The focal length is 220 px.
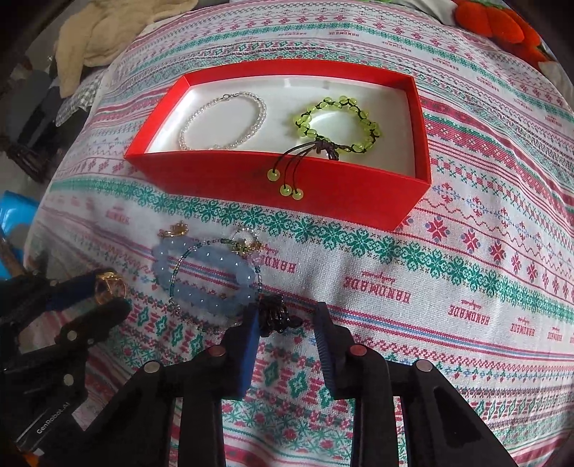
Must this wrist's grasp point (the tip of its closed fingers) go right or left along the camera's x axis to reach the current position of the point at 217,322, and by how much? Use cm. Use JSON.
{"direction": "left", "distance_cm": 4.6}

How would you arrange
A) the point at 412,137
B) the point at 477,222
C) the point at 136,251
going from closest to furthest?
the point at 412,137 < the point at 477,222 < the point at 136,251

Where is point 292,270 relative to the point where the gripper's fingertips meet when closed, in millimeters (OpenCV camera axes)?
(2, -26, 5)

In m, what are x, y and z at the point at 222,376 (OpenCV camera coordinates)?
(-0.023, 0.042, 0.065)

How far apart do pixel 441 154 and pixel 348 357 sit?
167 mm

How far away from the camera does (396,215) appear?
0.109 m

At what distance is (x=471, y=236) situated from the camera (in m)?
0.116

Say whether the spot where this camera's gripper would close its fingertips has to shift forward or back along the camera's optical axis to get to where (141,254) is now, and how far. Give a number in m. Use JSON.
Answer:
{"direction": "forward", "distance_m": 0.019}

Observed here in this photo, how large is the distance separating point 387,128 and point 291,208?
79 millimetres

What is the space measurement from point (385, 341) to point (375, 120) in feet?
0.434

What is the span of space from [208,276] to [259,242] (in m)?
0.041

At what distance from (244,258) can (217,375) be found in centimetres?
8.4

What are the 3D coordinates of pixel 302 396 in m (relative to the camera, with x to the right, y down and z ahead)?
(0.008, 0.082, 0.107)

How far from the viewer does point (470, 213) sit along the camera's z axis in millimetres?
120

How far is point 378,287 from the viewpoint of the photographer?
0.120m

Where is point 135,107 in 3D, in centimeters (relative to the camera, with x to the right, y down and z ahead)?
(-20.4, -19.5, 19.4)

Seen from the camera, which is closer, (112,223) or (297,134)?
(297,134)

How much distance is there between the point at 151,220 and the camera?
0.157 meters

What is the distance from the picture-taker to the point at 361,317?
120mm

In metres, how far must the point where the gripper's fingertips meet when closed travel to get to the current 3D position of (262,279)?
0.027

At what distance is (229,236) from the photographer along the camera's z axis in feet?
0.475

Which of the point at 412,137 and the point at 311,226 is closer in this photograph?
the point at 412,137

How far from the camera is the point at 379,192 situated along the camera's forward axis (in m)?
0.093

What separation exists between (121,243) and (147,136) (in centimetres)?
9.2

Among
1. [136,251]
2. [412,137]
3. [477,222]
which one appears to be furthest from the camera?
[136,251]

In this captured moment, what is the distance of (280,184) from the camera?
0.110m

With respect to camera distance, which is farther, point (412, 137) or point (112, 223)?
point (112, 223)
